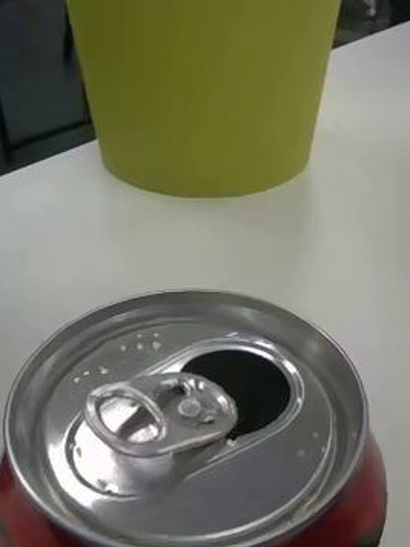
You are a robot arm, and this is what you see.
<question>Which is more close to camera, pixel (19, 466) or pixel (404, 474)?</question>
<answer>Pixel (19, 466).</answer>
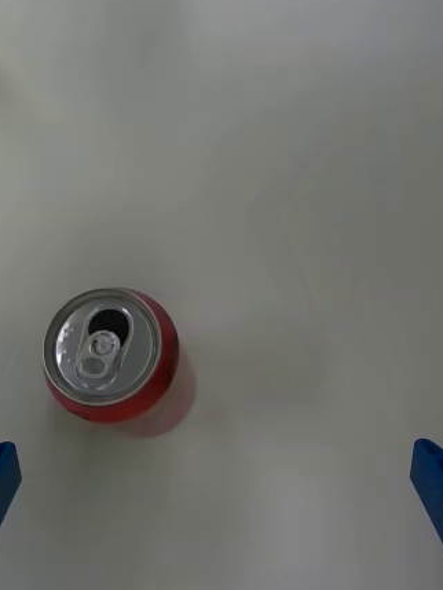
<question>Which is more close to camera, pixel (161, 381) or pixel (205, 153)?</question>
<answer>Pixel (161, 381).</answer>
